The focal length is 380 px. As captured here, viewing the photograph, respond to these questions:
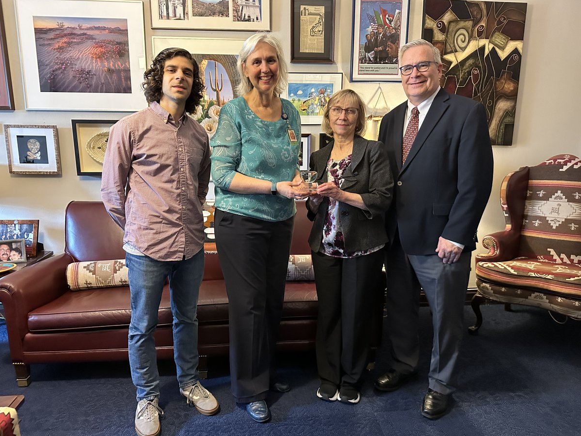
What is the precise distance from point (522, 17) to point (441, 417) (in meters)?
2.89

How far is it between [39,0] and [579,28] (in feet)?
13.0

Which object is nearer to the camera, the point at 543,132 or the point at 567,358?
the point at 567,358

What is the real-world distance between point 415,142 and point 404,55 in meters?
0.42

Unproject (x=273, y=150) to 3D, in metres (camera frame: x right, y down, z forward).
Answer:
(-0.07, -0.29, 1.65)

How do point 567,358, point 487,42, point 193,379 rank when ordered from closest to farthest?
point 193,379 < point 567,358 < point 487,42

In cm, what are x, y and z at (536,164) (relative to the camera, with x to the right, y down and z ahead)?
(202, -44, 311)

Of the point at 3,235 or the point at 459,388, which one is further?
the point at 3,235

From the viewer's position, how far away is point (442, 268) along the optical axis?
5.83ft

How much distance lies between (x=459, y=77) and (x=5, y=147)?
3.41 m

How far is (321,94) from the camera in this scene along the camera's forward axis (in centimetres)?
287

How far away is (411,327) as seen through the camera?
2.01 m

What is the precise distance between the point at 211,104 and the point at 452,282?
2039 millimetres

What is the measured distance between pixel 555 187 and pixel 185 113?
2670 mm

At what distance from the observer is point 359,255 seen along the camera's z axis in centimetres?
178

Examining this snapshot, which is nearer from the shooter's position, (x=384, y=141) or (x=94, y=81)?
(x=384, y=141)

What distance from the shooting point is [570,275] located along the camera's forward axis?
2358mm

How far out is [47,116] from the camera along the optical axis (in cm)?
271

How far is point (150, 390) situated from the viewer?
5.77ft

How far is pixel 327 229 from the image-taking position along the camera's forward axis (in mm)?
1817

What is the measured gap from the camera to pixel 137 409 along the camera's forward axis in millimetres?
1775

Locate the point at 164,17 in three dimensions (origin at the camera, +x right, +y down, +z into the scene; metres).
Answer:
(-0.88, -1.40, 2.64)

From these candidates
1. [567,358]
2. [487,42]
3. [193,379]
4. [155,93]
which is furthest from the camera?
[487,42]
